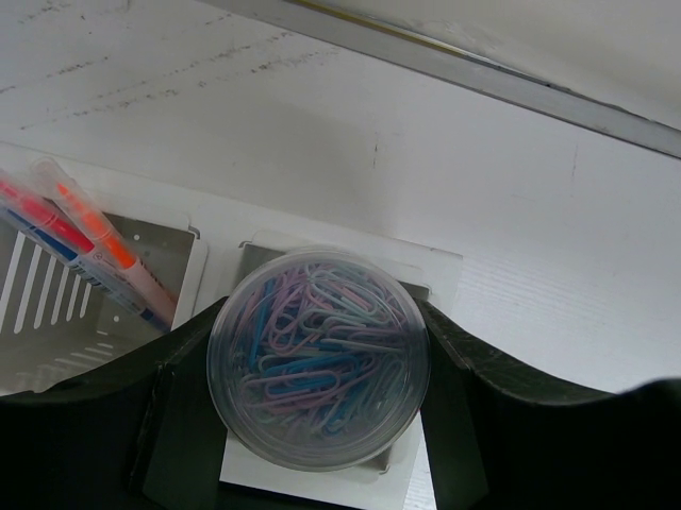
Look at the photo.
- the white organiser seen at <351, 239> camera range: 6.4 in
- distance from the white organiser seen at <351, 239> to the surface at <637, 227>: 10.3 in
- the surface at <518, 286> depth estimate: 11.8 in
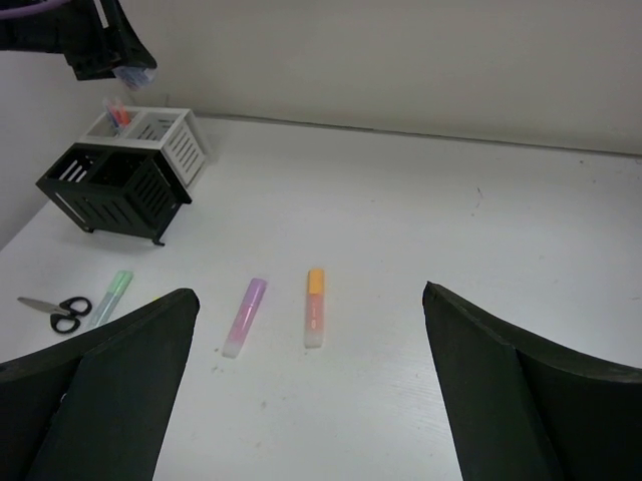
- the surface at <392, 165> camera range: 28.1 in
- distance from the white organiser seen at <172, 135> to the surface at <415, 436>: 23.1 in
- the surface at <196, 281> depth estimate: 25.0 in
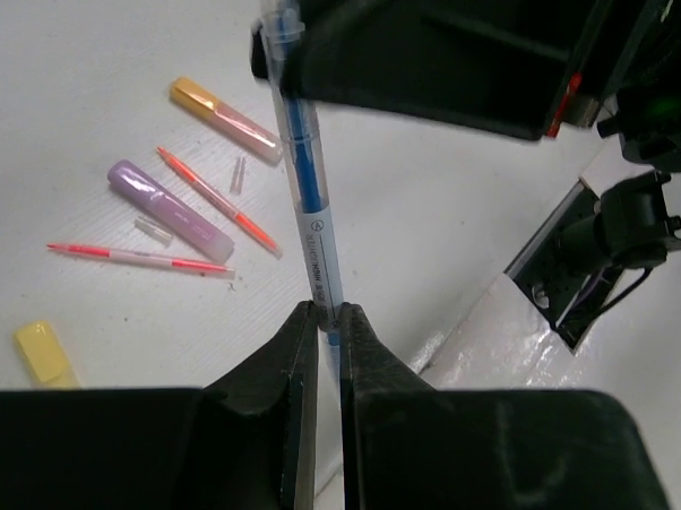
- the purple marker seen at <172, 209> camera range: 15.0 in
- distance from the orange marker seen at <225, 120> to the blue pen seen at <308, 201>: 13.3 in
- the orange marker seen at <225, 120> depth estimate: 16.7 in
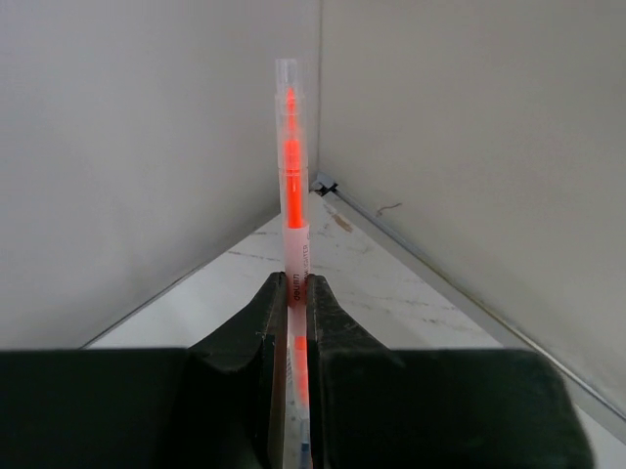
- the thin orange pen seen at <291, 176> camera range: 4.9 in
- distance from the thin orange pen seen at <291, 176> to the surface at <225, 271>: 11.5 in
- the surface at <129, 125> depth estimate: 11.3 in
